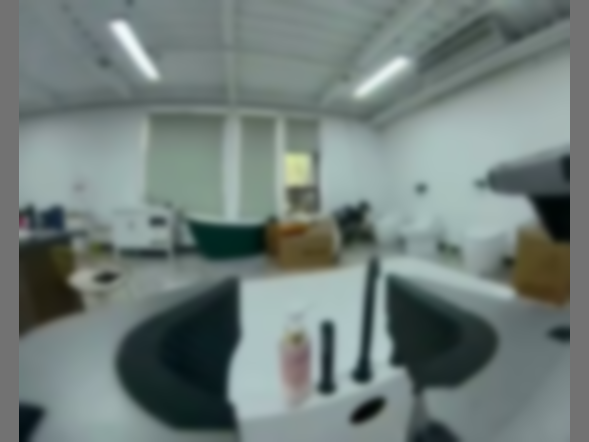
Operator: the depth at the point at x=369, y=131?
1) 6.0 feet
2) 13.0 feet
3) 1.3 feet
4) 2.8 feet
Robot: 2
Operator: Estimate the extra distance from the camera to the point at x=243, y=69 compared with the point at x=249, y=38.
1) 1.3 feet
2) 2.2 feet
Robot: 2
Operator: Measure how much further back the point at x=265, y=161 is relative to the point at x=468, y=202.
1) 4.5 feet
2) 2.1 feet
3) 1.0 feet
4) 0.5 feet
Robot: 1
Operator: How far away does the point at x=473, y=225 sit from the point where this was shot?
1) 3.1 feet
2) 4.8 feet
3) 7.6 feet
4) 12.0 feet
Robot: 3
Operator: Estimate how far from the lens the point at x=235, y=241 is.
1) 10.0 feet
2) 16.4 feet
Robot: 1
